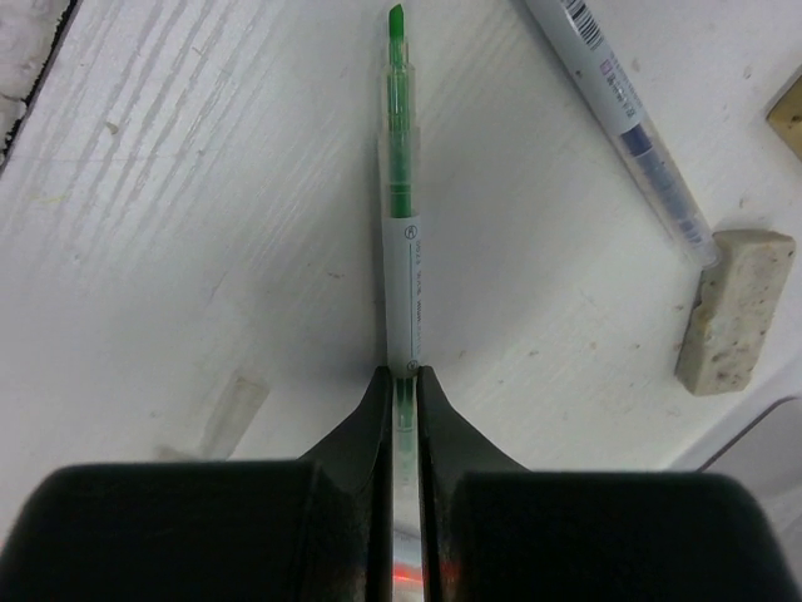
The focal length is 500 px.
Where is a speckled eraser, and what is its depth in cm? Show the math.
Pixel: (739, 291)
Endpoints: (706, 394), (759, 230)
Apparent span = sqrt((759 - 706)^2 + (394 - 230)^2) = 172 px
Physical span: about 5.4 cm
Distance = focal length * physical span / apparent span = 500 * 5.4 / 172 = 15.7 cm
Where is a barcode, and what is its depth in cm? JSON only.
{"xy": [583, 19], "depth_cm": 11.0}
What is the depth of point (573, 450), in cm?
18.0
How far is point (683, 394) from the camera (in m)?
0.176
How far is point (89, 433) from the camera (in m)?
0.143
